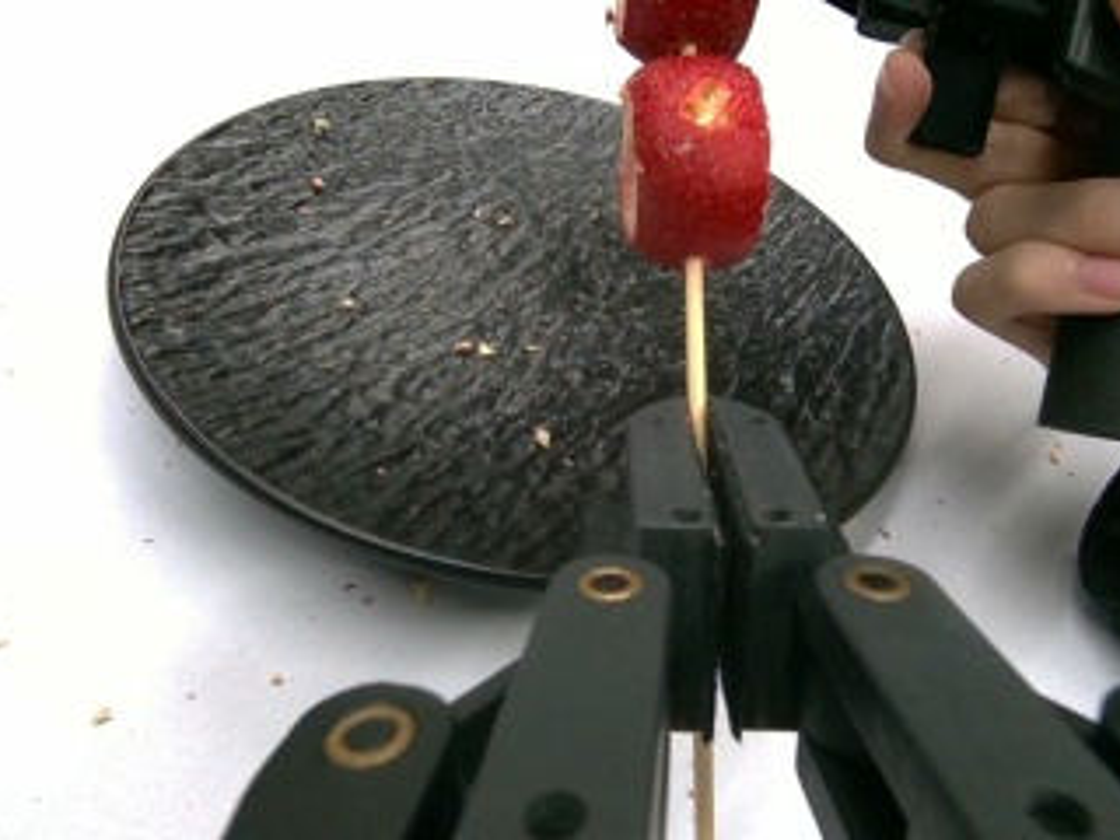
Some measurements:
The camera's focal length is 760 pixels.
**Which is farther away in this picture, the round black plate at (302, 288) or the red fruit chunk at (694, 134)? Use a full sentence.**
Between the red fruit chunk at (694, 134) and the round black plate at (302, 288), the one that lies farther from the camera is the round black plate.

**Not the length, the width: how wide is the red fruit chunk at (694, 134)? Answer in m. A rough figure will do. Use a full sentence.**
A gripper closing on the red fruit chunk at (694, 134) needs an opening of about 0.02 m.

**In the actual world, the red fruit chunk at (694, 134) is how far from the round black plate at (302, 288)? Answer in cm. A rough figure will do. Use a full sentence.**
A string stretched from the red fruit chunk at (694, 134) to the round black plate at (302, 288) would measure 13 cm.

